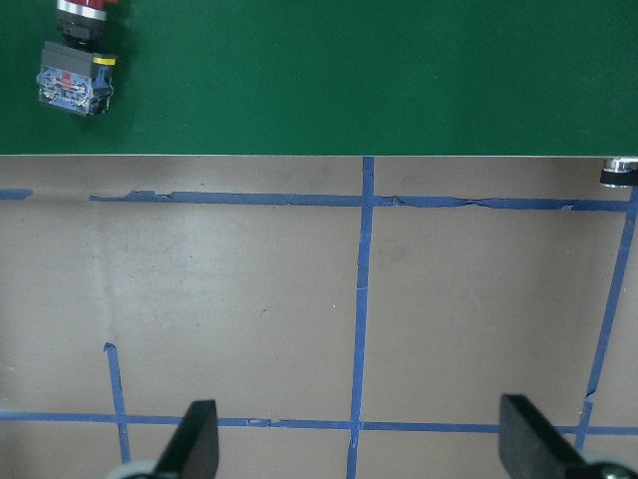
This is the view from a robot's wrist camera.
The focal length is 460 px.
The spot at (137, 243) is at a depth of 42.8 centimeters.
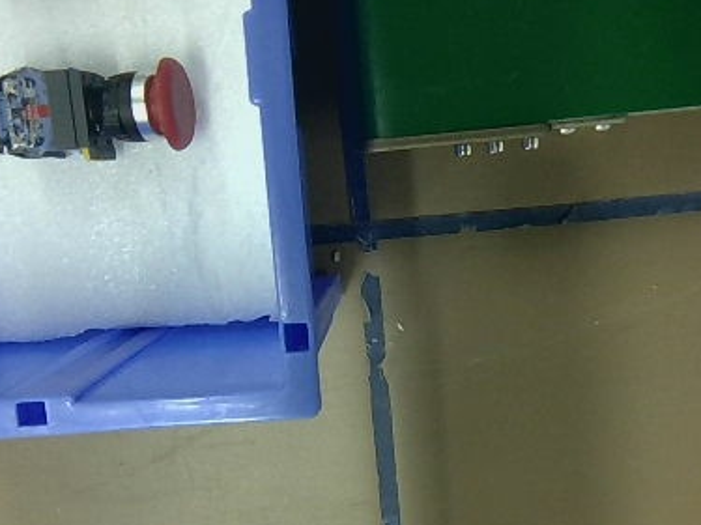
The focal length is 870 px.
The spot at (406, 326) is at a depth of 44.2 centimeters.
